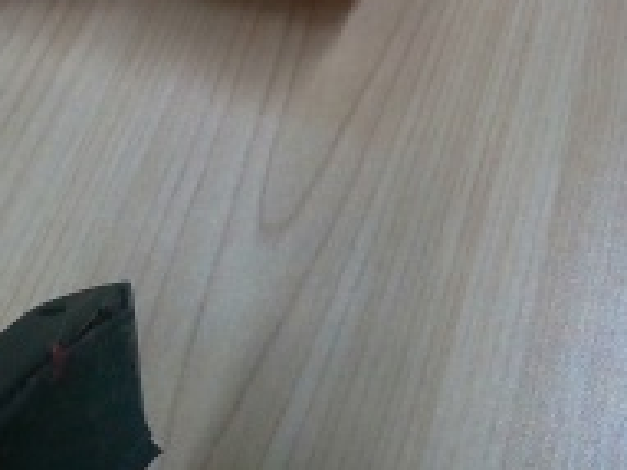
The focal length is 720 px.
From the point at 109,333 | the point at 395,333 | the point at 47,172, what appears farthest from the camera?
the point at 47,172

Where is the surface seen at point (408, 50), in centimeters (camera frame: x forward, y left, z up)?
(14.4, -1.9, 3.6)

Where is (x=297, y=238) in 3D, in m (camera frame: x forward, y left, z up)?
(0.126, 0.003, -0.001)

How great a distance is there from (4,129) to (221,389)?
71 millimetres

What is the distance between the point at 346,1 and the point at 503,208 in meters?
0.06

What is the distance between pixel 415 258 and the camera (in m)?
0.12

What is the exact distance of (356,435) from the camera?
0.352ft

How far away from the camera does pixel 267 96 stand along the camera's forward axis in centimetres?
14.3

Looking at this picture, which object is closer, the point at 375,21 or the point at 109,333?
the point at 109,333

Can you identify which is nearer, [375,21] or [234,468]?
[234,468]

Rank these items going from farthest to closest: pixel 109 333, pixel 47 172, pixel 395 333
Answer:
1. pixel 47 172
2. pixel 395 333
3. pixel 109 333

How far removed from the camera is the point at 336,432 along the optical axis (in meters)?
0.11

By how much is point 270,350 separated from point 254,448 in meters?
0.02

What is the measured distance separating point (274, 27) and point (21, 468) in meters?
0.11

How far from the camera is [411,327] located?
11.5 centimetres

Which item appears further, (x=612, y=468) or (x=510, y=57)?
(x=510, y=57)

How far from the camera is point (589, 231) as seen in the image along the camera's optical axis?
120 mm

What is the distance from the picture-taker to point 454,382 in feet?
0.36

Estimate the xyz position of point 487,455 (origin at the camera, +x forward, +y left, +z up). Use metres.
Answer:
(0.103, -0.026, -0.033)

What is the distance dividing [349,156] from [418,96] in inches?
0.74

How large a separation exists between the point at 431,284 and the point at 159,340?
0.151 ft

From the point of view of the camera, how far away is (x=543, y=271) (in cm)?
11.7

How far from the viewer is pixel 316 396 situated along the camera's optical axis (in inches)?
4.38
